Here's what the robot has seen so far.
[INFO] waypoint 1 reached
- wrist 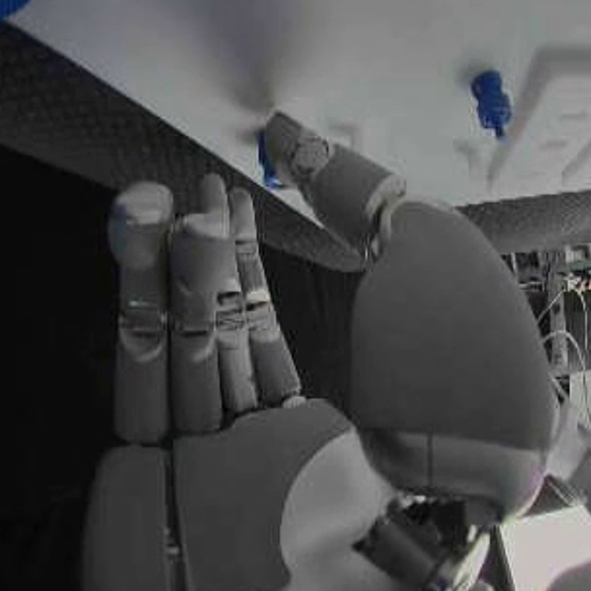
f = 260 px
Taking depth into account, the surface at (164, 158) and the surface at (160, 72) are 69 millimetres apart.
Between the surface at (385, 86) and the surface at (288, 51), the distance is 41 millimetres.
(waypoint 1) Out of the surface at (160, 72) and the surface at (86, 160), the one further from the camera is the surface at (86, 160).
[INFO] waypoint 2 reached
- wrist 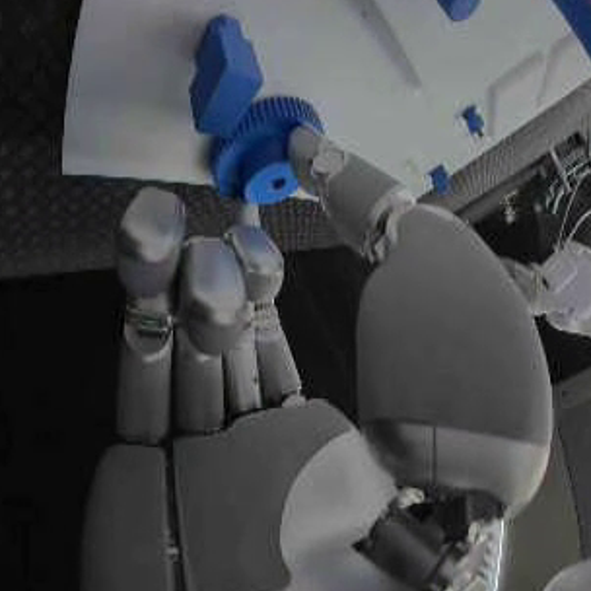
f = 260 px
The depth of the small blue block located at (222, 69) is 54 millimetres.
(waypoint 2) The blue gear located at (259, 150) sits 108 millimetres from the camera.
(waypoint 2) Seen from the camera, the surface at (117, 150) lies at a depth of 90 millimetres.
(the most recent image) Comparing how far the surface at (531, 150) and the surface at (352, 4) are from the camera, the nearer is the surface at (352, 4).
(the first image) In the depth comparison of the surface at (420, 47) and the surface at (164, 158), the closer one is the surface at (420, 47).
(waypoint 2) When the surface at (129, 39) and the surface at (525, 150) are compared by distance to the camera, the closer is the surface at (129, 39).
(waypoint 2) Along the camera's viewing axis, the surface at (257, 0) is 60 millimetres out.
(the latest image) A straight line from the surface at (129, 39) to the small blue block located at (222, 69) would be 36 millimetres long.
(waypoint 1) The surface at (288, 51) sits 74 millimetres from the camera.
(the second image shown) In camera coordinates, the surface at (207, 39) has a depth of 60 millimetres.
